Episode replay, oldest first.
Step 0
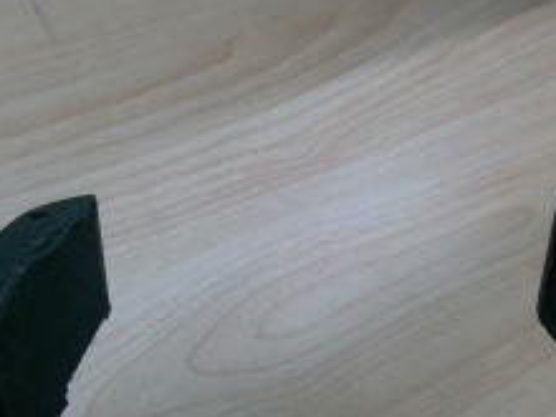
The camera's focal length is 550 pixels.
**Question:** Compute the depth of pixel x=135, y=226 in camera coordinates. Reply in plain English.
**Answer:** Close to 17.9 cm.

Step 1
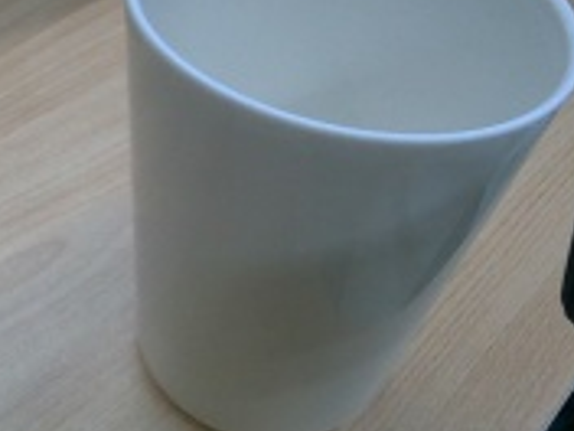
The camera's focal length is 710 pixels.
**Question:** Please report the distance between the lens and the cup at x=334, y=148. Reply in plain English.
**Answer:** That's 9.5 cm.

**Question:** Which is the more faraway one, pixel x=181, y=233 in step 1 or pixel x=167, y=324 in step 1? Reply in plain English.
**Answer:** The farther one is pixel x=167, y=324 in step 1.

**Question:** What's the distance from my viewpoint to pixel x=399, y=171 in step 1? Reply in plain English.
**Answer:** Roughly 9.8 cm from the viewpoint.

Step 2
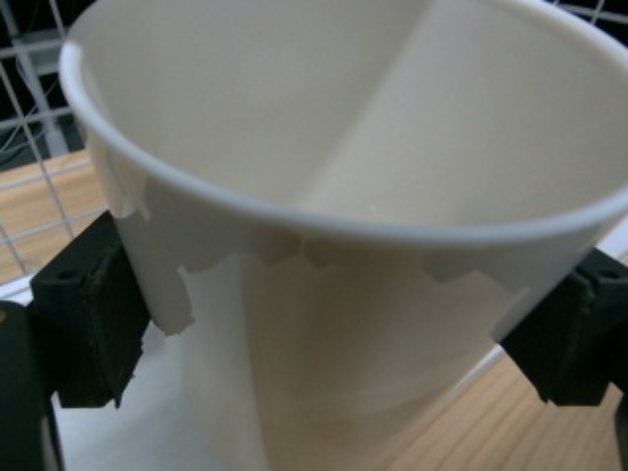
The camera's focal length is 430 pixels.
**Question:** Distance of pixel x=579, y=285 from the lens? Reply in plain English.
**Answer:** Depth: 7.6 cm.

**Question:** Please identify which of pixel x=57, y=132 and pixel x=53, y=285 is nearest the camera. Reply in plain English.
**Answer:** That's pixel x=53, y=285.

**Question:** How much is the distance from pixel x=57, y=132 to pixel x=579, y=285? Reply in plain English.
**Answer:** About 192.4 cm.

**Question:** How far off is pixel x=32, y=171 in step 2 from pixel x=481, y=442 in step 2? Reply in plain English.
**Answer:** That's roughly 30.7 cm.

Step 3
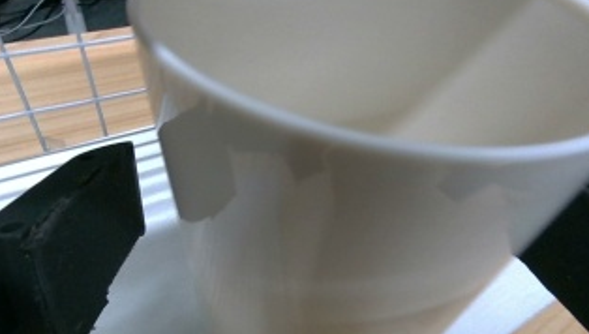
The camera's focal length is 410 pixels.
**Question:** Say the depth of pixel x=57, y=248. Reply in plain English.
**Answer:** About 6.1 cm from the camera.

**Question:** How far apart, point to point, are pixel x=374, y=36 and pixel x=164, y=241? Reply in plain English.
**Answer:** About 9.5 cm apart.

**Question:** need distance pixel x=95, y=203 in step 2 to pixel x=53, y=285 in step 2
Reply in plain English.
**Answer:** I get 21.4 cm.

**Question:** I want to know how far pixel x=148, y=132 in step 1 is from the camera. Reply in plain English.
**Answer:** 11.3 cm.

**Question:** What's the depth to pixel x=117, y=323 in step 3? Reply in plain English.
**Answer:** 11.9 cm or so.

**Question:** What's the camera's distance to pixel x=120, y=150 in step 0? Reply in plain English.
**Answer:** The depth is 19.9 cm.

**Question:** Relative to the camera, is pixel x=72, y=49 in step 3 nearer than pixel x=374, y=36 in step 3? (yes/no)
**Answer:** no

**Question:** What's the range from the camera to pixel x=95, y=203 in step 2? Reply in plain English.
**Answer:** 25.6 cm or so.

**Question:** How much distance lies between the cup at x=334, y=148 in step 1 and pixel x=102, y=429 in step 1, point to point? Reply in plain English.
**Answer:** Around 10.4 cm, point to point.

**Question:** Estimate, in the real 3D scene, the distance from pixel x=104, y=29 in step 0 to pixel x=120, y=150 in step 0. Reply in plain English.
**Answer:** 7.4 cm or so.

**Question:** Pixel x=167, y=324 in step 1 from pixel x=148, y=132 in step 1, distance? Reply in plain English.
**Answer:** It's about 5.0 cm.

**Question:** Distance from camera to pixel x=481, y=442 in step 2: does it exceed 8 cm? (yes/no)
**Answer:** yes

